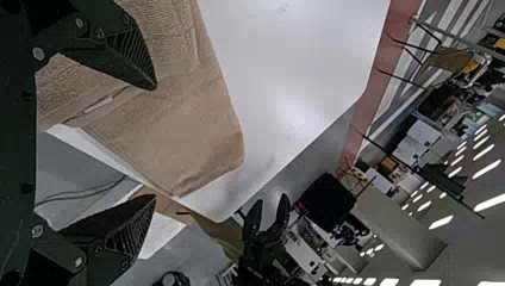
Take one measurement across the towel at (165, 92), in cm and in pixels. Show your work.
True span ≈ 17.4 cm
Edges: (71, 125), (221, 73)
Apparent span = sqrt((221 - 71)^2 + (125 - 73)^2) = 159 px
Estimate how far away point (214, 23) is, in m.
0.288
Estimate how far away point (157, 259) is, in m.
2.456
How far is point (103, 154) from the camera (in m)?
0.306
